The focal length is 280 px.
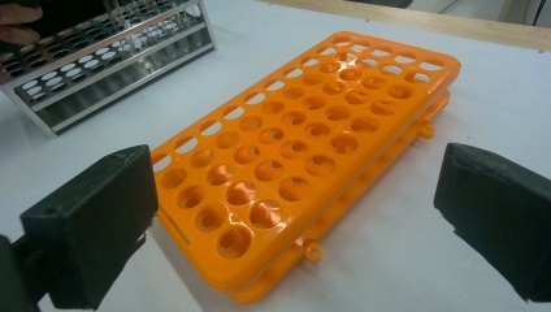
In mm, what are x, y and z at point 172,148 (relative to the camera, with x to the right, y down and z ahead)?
(-74, -5, 204)

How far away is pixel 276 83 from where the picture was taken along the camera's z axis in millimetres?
282

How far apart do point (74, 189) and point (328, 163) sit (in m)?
0.138

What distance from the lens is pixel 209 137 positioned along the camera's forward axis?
206 millimetres

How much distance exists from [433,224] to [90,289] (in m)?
0.192

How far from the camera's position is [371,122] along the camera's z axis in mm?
191

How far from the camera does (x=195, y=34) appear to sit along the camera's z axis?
39.5cm

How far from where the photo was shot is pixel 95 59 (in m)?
0.352

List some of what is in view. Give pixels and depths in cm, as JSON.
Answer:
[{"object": "orange rack", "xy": [306, 150], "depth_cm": 18.8}]

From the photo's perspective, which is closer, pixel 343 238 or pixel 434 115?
pixel 343 238

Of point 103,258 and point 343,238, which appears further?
point 343,238

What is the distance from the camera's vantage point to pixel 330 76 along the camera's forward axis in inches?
9.20

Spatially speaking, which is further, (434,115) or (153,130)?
(153,130)

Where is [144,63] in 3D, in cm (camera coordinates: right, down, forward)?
(-17.0, -12.1, 36.8)

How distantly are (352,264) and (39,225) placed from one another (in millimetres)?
164

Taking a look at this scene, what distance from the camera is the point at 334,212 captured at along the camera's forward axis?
7.11 inches

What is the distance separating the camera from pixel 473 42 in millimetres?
320

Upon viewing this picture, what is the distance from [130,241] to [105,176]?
0.019 m
